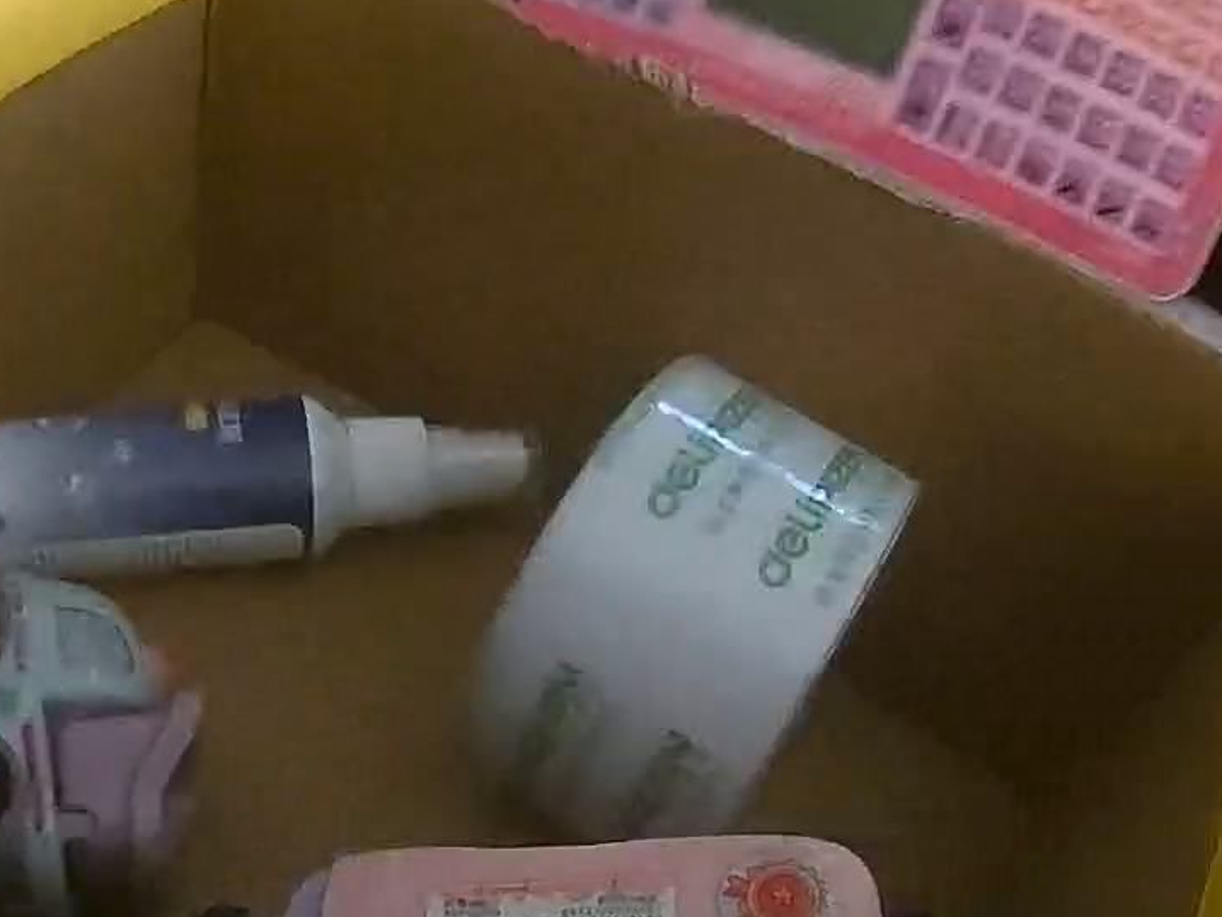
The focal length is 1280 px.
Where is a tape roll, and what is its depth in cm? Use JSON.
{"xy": [713, 551], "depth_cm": 18.3}
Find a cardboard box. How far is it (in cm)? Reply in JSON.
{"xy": [222, 142], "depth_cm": 25.6}
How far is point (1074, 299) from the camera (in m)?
0.190
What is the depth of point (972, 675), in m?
0.247
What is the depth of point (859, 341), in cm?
21.4
